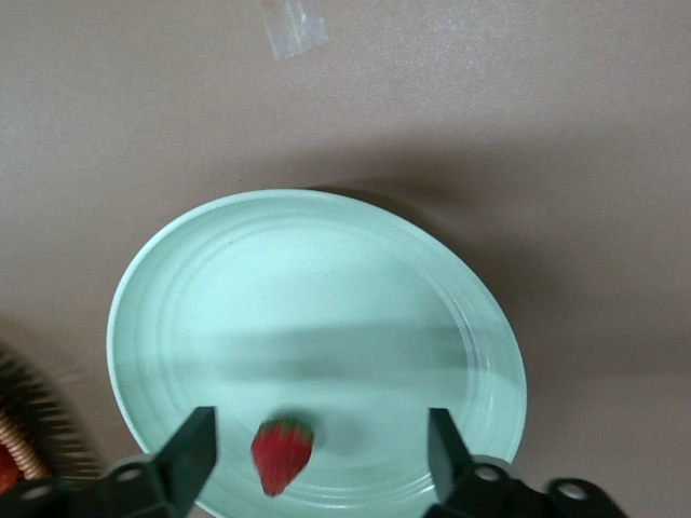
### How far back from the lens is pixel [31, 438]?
26.6 centimetres

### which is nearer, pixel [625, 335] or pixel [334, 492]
pixel [625, 335]

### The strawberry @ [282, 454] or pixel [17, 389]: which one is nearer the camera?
the strawberry @ [282, 454]

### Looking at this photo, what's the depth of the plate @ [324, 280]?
19.4 centimetres

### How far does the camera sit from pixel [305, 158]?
18.2 centimetres

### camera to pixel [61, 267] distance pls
22.2 centimetres

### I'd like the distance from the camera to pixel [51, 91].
19.0 centimetres

